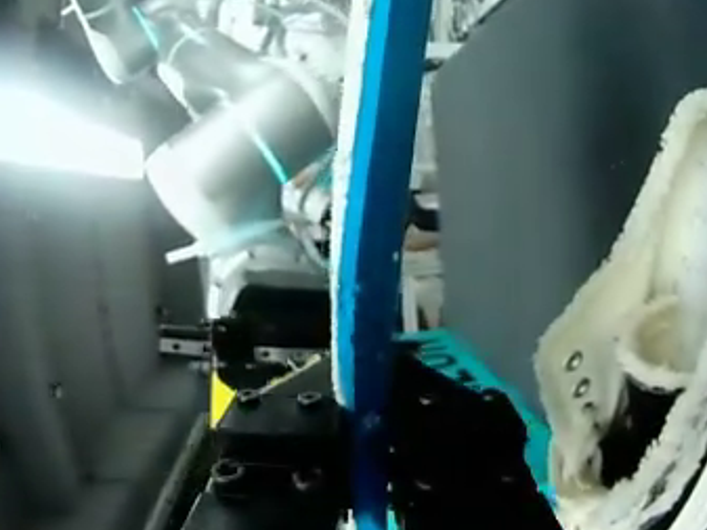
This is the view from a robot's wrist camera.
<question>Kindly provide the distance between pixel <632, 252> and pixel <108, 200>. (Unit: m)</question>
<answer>4.44 m.</answer>
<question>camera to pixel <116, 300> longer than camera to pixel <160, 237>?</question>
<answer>No.</answer>
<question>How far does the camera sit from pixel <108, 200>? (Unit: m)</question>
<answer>3.79 m.</answer>
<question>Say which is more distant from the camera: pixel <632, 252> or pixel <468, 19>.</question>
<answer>Pixel <468, 19>.</answer>
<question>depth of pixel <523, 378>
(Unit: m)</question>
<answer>0.42 m.</answer>
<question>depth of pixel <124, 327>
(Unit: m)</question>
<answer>4.23 m.</answer>
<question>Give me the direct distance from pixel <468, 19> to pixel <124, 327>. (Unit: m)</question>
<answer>4.24 m.</answer>
